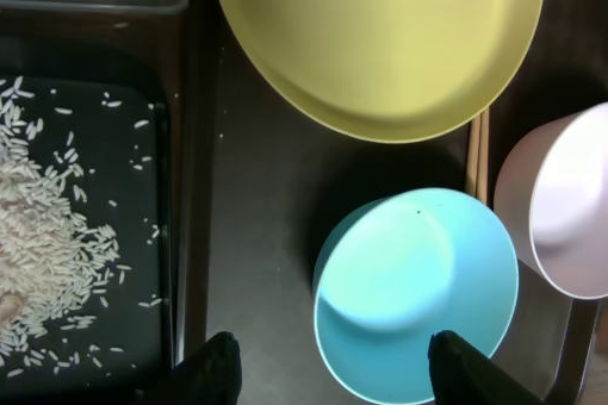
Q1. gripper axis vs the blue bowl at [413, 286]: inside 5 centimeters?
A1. no

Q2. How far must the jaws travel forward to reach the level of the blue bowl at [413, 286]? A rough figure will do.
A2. 5 inches

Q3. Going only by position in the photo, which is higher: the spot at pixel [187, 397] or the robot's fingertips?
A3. the robot's fingertips

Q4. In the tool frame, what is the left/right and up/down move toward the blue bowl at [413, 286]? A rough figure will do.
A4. 2 inches to the right, 3 inches down

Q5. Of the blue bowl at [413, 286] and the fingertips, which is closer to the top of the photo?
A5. the blue bowl at [413, 286]

